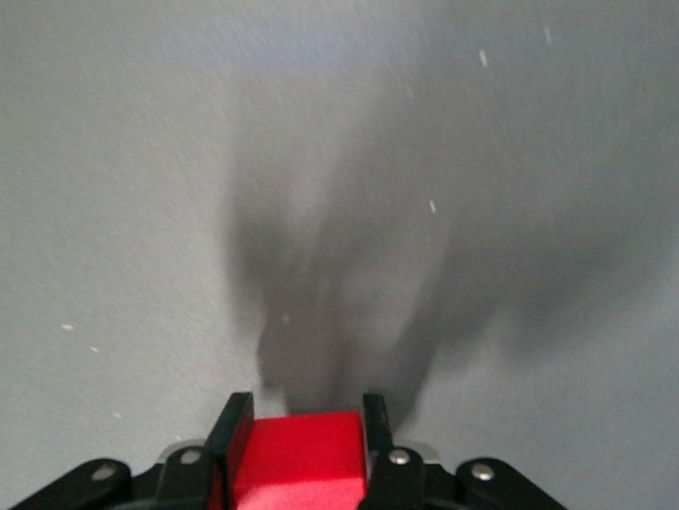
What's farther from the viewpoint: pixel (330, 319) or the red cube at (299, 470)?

pixel (330, 319)

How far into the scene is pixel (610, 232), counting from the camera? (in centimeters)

approximately 14.2 cm

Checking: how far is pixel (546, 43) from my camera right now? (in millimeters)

approximately 129 mm

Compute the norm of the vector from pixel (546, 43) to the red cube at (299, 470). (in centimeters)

approximately 13.2 cm

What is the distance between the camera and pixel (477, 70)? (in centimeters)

approximately 13.2 cm

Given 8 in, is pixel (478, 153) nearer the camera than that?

yes

